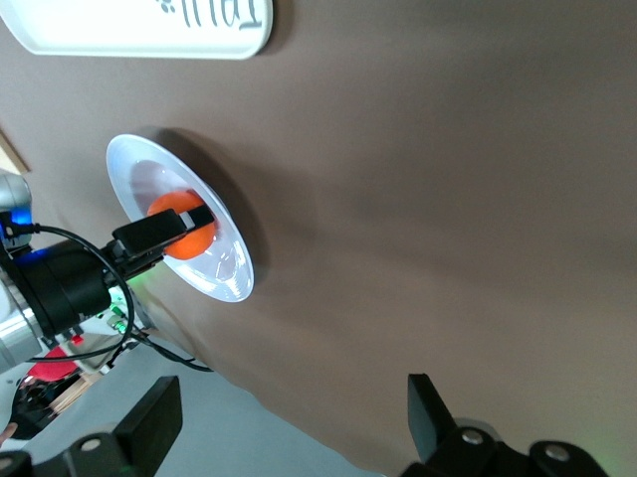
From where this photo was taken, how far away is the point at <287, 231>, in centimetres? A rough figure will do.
37

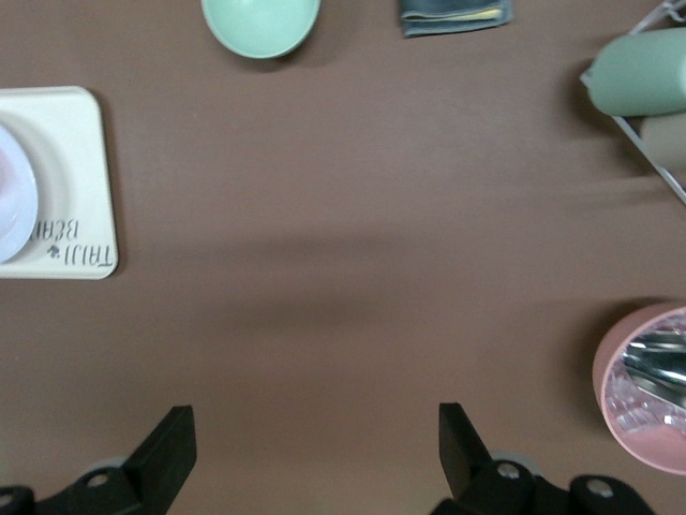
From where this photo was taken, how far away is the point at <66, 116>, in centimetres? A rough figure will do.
57

